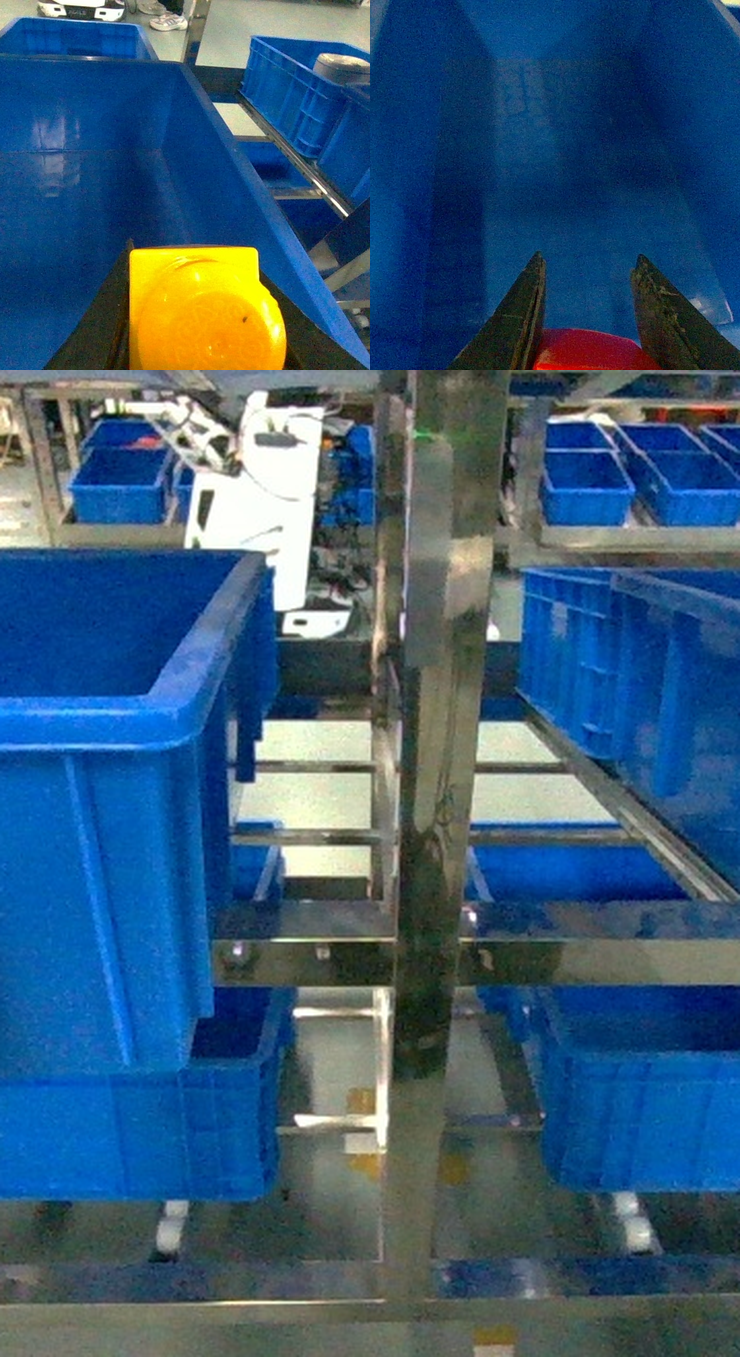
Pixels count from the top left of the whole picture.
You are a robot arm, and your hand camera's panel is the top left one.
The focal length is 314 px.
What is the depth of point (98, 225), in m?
0.46
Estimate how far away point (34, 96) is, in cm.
52.0
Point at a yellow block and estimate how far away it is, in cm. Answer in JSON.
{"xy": [204, 317], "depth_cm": 6.1}
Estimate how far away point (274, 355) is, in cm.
6.0
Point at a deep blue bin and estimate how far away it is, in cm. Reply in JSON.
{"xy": [52, 193], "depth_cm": 50.4}
